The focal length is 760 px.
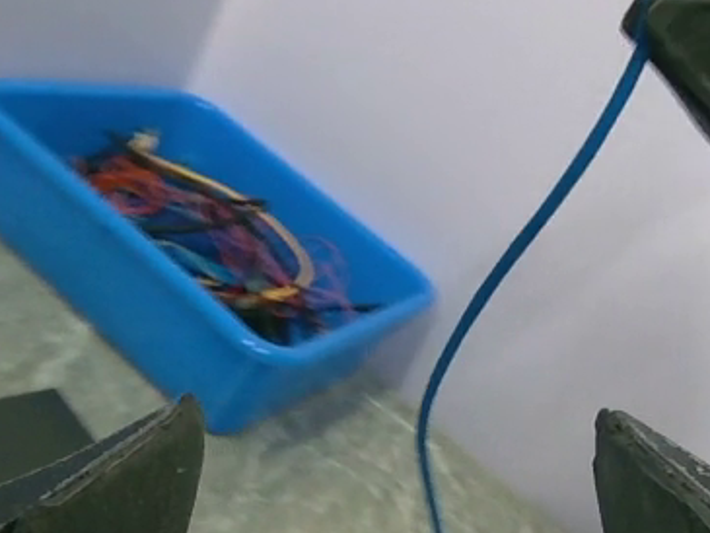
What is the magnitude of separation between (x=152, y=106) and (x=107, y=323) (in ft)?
0.967

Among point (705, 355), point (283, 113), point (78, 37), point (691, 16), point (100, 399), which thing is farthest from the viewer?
point (283, 113)

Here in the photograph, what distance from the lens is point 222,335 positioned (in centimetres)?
58.4

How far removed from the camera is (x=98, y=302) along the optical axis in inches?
26.89

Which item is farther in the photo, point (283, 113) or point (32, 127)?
point (283, 113)

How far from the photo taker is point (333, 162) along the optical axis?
0.880 metres

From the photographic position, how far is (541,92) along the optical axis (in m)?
0.751

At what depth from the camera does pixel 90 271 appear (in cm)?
67.3

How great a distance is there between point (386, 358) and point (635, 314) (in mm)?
291

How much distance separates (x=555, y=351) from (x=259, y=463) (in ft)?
1.081

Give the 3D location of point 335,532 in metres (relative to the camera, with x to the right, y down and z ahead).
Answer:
(-0.016, 0.224, 0.630)

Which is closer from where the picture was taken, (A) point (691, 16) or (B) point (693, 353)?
(A) point (691, 16)

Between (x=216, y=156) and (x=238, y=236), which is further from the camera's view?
(x=216, y=156)

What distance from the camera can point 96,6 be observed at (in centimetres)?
78.0

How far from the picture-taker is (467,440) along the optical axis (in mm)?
850

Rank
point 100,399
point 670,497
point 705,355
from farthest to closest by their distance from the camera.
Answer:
point 705,355 → point 100,399 → point 670,497

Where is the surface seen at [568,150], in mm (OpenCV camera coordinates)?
(212, -114, 747)

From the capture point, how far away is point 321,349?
61.5cm

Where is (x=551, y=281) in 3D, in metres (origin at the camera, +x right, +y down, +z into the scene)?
(0.203, 0.015, 0.774)

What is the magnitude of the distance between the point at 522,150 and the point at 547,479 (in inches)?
14.01

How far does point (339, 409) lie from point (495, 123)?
0.331m

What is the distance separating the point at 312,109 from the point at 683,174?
40.9 cm

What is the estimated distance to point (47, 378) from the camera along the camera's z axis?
0.627 meters
